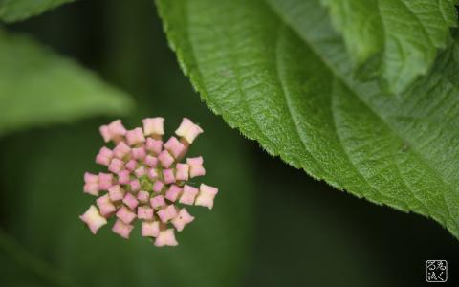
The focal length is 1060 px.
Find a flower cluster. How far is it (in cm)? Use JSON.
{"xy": [146, 181], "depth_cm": 17.7}
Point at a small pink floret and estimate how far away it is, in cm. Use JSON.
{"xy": [93, 219], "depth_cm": 17.7}
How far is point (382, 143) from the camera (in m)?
0.183
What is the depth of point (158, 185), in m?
0.175
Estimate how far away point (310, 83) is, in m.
0.192
